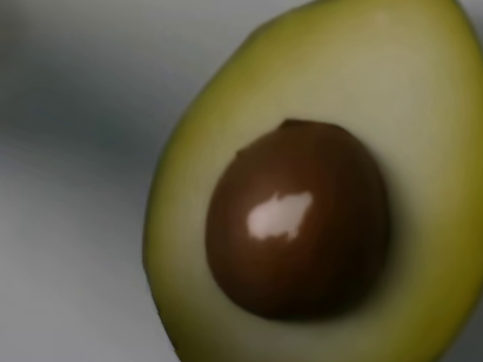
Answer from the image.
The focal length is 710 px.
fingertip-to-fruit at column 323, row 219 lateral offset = 1.5 cm to the right
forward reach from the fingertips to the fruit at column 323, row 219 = 1.1 cm
